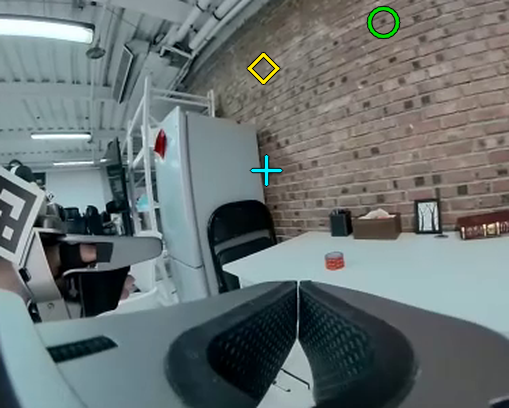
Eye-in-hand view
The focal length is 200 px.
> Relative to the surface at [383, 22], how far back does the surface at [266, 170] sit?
approx. 2.5 feet
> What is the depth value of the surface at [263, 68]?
approx. 4.1 feet
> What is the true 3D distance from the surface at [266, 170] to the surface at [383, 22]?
approx. 3.6 feet
